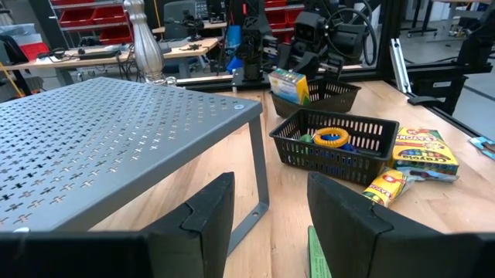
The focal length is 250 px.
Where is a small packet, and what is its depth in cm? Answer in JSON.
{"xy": [392, 182], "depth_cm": 29.0}
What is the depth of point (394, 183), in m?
0.29
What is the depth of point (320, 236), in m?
0.09
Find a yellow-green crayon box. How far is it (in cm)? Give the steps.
Location: (288, 82)
Edges: (286, 99), (293, 72)
Apparent span = sqrt((293 - 286)^2 + (99 - 72)^2) = 28 px
Physical span ≈ 5.4 cm
Distance = focal length * physical span / apparent span = 250 * 5.4 / 28 = 48.2 cm
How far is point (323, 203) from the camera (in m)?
0.09
